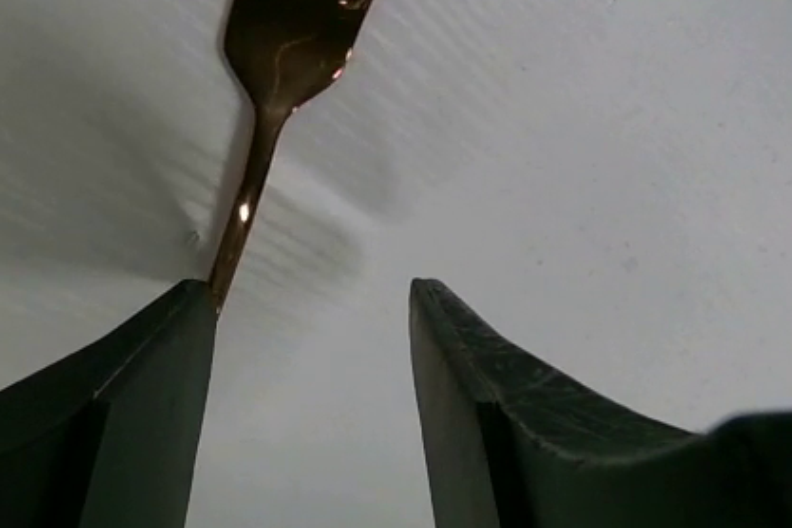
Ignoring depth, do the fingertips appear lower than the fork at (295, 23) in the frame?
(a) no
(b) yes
b
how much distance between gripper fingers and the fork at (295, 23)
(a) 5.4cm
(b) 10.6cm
a
